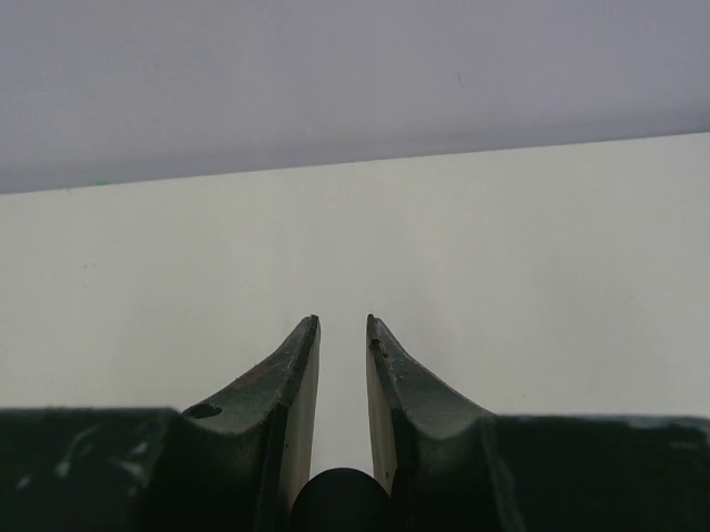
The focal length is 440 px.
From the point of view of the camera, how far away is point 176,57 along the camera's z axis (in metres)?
0.267

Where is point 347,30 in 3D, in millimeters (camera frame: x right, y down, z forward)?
(-4, -148, 266)

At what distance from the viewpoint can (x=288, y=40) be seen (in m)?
0.268

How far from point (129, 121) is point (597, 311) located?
0.348m

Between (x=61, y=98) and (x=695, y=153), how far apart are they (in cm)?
49.4

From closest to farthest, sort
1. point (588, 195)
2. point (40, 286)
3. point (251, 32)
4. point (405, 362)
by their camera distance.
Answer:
1. point (405, 362)
2. point (251, 32)
3. point (40, 286)
4. point (588, 195)

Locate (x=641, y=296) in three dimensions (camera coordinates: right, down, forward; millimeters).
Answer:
(197, 18, 296)

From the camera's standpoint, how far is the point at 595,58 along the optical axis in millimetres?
310

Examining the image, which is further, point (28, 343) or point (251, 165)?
point (251, 165)

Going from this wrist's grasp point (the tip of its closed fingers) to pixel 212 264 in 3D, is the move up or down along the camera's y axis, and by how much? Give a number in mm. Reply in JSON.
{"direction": "up", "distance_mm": 24}

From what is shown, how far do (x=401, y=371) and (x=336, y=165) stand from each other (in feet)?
0.897

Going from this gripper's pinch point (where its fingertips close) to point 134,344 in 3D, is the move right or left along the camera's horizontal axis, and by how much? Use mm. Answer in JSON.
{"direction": "left", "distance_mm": 131}

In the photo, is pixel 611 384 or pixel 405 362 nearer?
pixel 405 362

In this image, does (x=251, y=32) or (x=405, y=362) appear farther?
(x=251, y=32)

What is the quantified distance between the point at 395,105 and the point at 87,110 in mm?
216

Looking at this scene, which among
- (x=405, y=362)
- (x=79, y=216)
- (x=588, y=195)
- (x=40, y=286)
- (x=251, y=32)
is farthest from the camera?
(x=588, y=195)

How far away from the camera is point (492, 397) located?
25.6cm

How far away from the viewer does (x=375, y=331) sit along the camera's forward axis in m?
0.128

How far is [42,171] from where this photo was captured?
0.327 metres

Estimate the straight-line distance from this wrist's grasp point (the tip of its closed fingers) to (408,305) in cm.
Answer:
14.2

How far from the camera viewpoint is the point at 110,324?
0.271m

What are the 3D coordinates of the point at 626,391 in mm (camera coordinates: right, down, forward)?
(165, 74, 261)

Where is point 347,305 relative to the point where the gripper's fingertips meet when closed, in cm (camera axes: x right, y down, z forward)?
(-0.1, 0.3, 13.5)

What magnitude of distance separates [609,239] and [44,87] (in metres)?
0.399

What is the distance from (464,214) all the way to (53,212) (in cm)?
30.3

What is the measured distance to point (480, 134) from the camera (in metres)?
0.366

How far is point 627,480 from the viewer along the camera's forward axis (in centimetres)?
3.1
